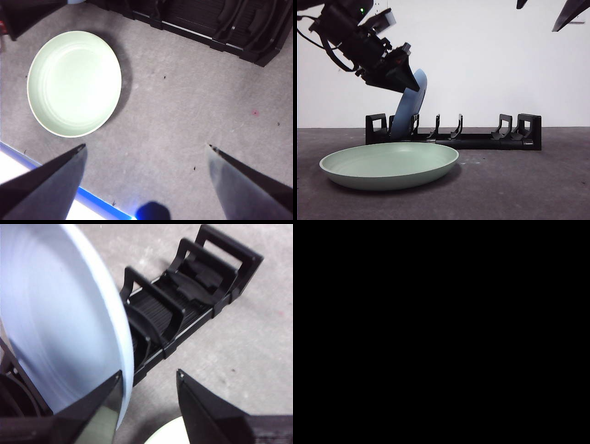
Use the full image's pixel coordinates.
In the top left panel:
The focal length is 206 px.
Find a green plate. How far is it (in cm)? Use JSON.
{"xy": [74, 82], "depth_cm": 41.6}
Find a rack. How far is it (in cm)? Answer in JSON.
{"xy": [215, 23], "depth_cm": 34.6}
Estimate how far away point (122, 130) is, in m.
0.39
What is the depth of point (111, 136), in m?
0.39
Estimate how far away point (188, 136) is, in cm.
35.5
